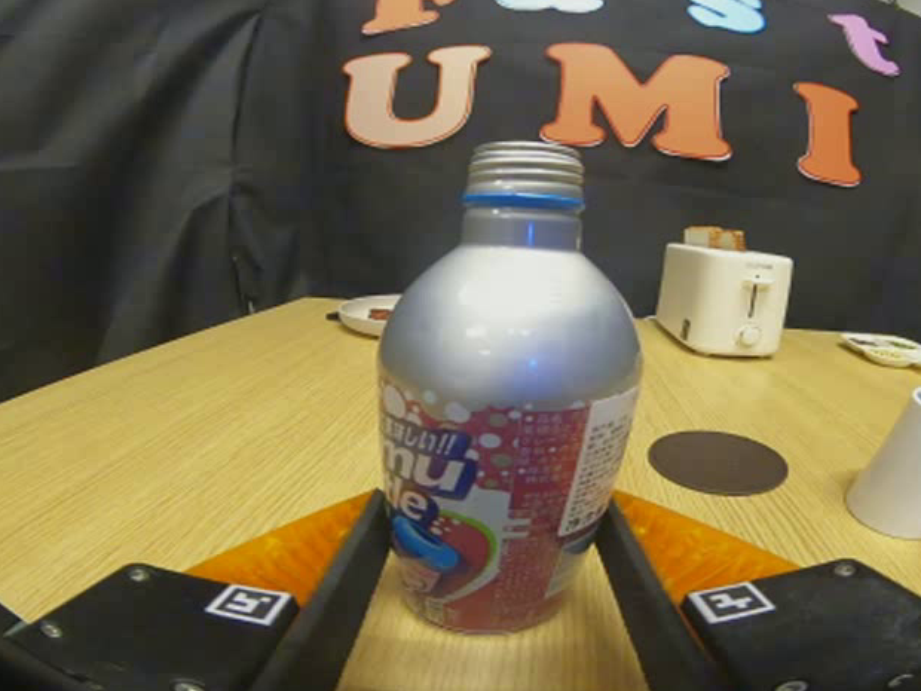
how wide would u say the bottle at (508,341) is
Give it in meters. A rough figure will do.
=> 0.06
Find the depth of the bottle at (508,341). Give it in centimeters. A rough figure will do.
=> 11
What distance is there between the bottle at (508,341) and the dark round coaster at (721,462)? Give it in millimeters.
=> 232
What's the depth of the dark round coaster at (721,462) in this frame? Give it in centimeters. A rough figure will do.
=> 26
